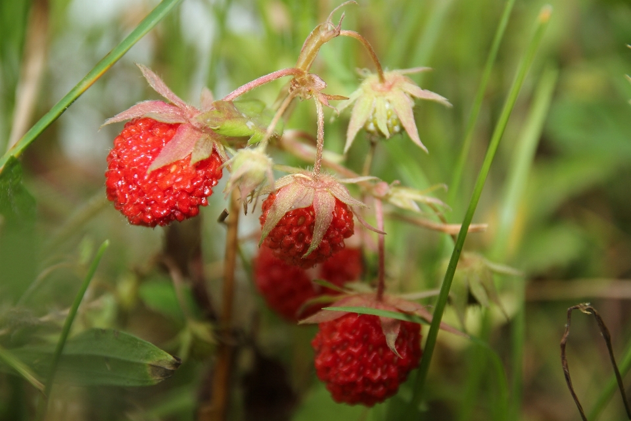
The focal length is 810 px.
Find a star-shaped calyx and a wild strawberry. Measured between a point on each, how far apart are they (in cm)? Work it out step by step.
Star-shaped calyx: pixel (378, 304), depth: about 9.7 cm
Wild strawberry: pixel (163, 159), depth: about 8.7 cm
Gap in the image plane: about 2.9 cm
Depth gap = 9.7 - 8.7 = 1.0 cm
Straight-line distance = sqrt(gap in the image plane^2 + depth gap^2) = sqrt(2.9^2 + 1.0^2) = 3.1 cm
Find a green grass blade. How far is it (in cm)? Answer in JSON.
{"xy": [474, 200], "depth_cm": 9.2}
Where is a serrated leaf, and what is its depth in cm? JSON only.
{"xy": [104, 360], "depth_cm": 9.5}
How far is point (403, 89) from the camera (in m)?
0.097
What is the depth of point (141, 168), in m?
0.088
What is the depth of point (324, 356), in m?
0.096
